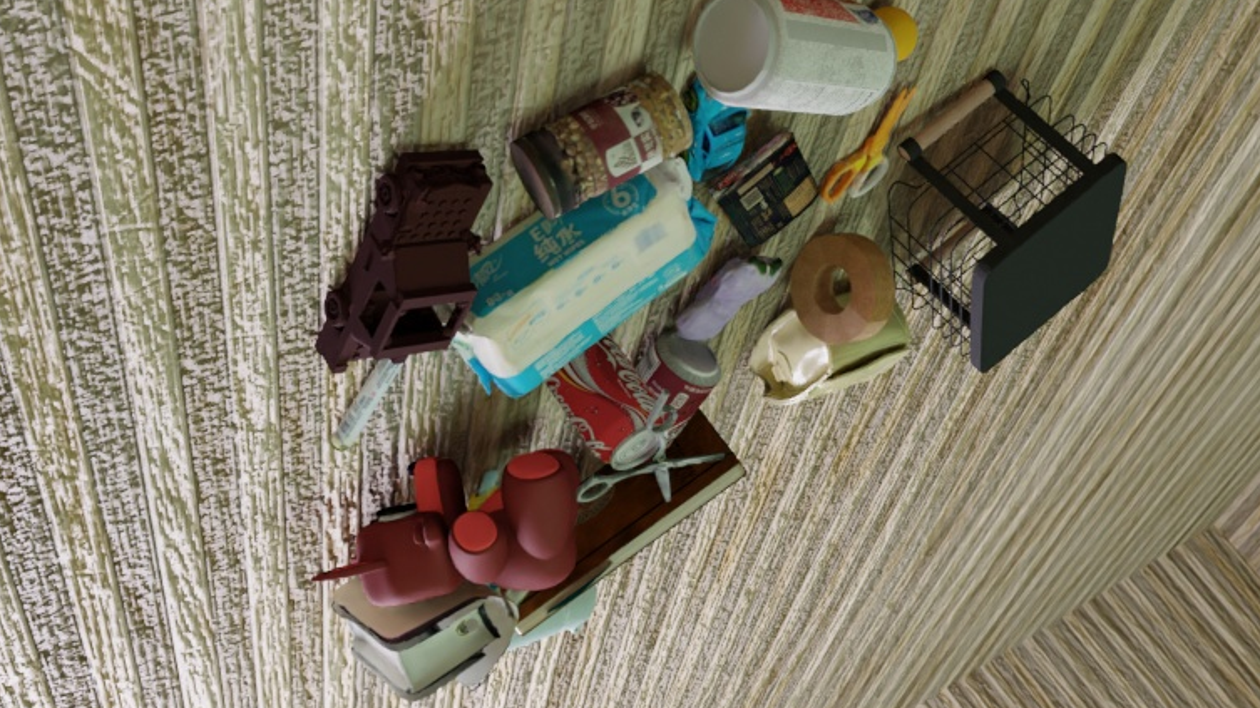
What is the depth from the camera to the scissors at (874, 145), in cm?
124.3
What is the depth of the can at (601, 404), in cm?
119.2
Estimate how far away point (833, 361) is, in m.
1.375
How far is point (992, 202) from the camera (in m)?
1.271
